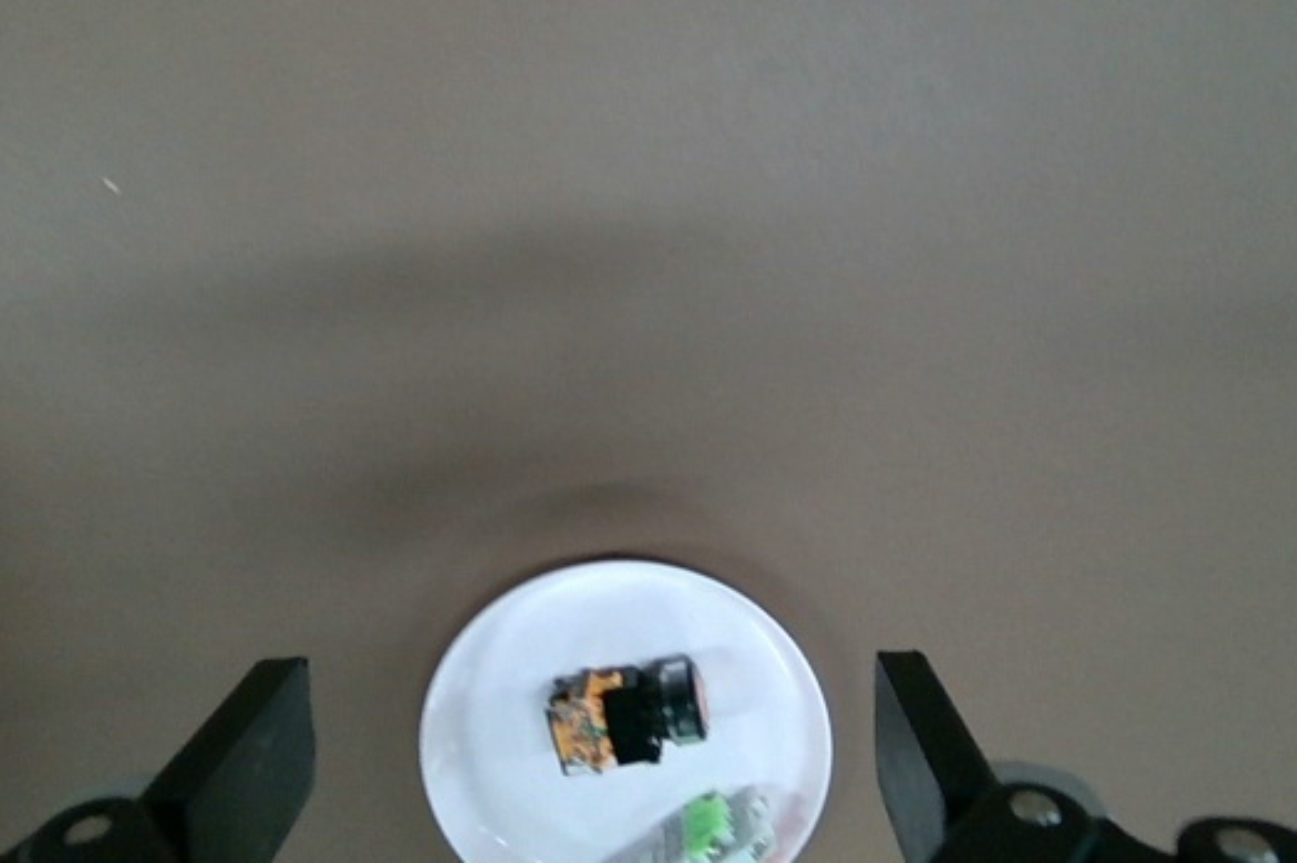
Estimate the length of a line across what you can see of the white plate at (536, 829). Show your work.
Actual size: about 18.6 cm
Edge pixels: (420, 737), (829, 737)
Size in pixels = 829 - 420 = 409 px
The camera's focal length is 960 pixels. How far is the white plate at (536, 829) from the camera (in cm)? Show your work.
Distance from the camera = focal length * actual size / size in pixels = 960 * 18.6 / 409 = 43.7 cm
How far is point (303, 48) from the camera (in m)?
0.401
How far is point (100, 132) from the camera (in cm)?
40.7
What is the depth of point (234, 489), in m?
0.430
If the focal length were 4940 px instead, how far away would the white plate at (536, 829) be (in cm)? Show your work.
Distance from the camera = focal length * actual size / size in pixels = 4940 * 18.6 / 409 = 224.7 cm
